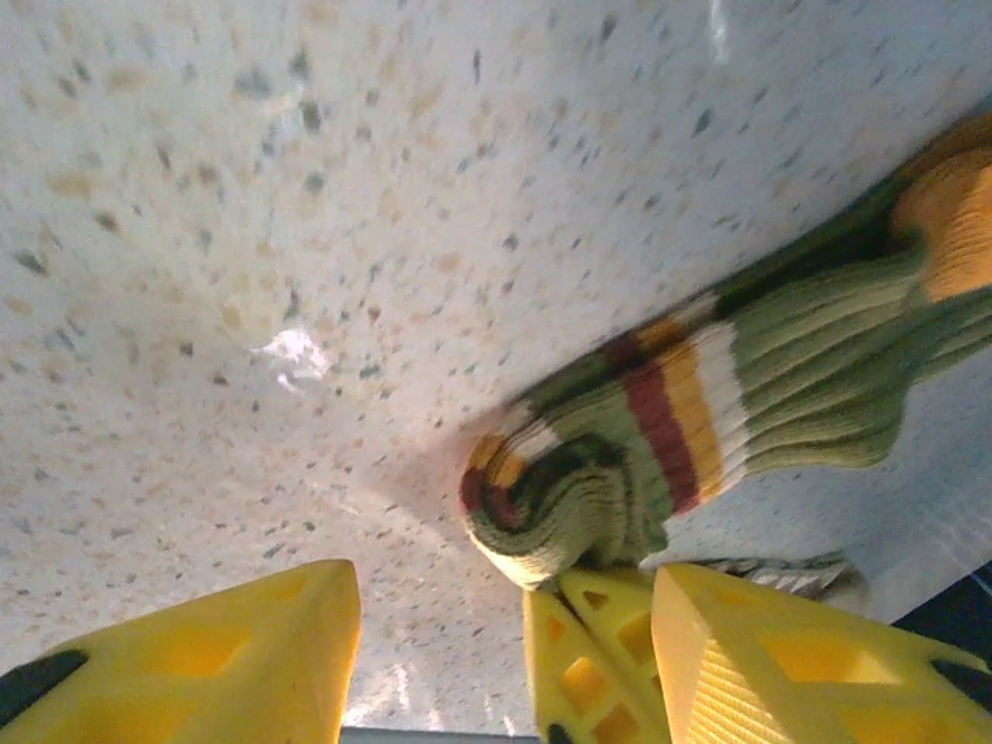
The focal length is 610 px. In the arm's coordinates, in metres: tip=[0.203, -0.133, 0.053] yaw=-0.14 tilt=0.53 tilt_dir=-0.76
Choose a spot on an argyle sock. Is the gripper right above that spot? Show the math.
Argyle sock: pixel (786, 368)
Spot straight below the gripper: (410, 402)
Error right in the picture ≈ 0.094 m
Error up in the picture ≈ -0.017 m (measured in the arm's xy plane; from this camera angle, the point appears above the landing spot)
Picture right, in the arm's axes = (cos(yaw), sin(yaw)) = (cos(-0.14), sin(-0.14)) = (0.990, -0.140)
Picture up, in the arm's axes = (-sin(yaw), cos(yaw)) = (0.140, 0.990)
Move = error right × picture right + error up × picture up = 0.094 × (0.990, -0.140) + (-0.017) × (0.140, 0.990) = (0.091, -0.030) m
Target = tip + move = (0.203, -0.133) + (0.091, -0.030) = (0.294, -0.163) m
Distance to move = √(0.091² + (-0.030)²) = 0.096 m
Lined up (within 0.02 m)? 0.096 ≥ 0.02, so no
